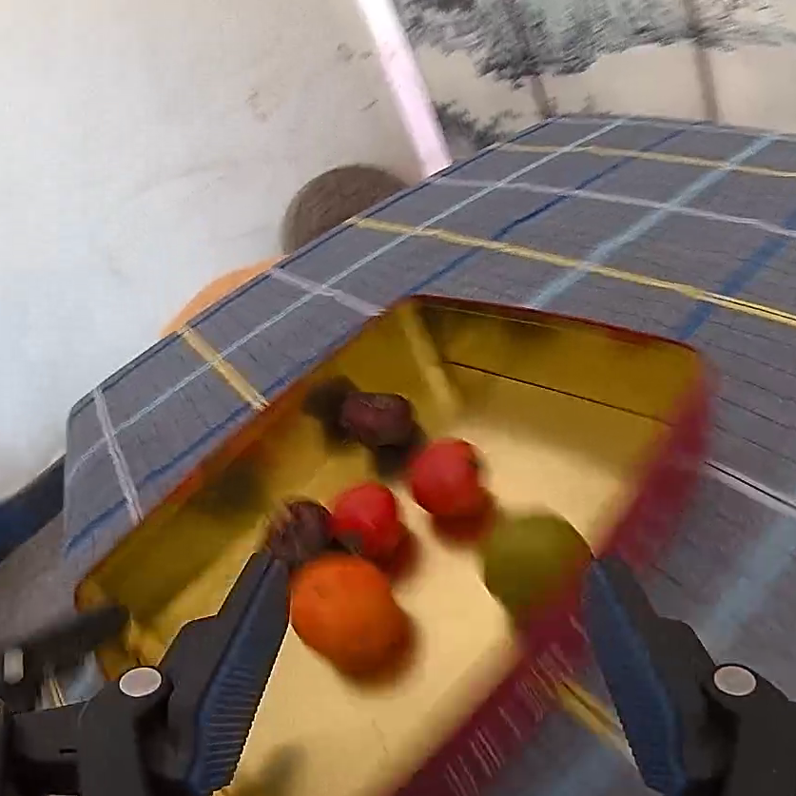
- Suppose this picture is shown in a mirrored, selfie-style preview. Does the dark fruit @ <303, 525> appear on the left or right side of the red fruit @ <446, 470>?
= right
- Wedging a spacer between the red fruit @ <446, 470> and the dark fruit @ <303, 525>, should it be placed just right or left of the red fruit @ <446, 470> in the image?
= left
